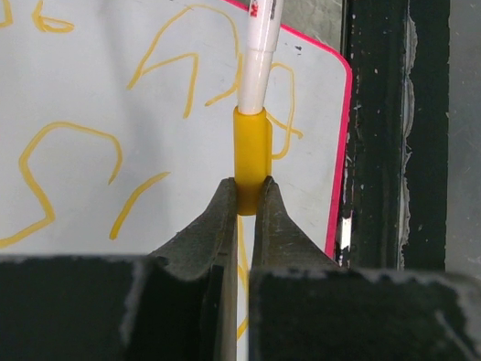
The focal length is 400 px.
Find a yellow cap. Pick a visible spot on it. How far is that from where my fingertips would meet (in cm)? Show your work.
Where the fingertips would meet: pixel (254, 190), depth ≈ 14.9 cm
Yellow cap: pixel (251, 125), depth ≈ 12.6 cm
Forward = object depth − fingertip depth = 12.6 − 14.9 = -2.3 cm
Right of the fingertips ≈ 0.0 cm
Down from the fingertips ≈ -2.3 cm
Total distance = √(forward² + right² + down²) = √((-2.3)² + 0.0² + (-2.3)²) = 3.3 cm
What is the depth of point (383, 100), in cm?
40.1
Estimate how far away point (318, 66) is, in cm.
33.5
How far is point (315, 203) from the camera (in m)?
0.26
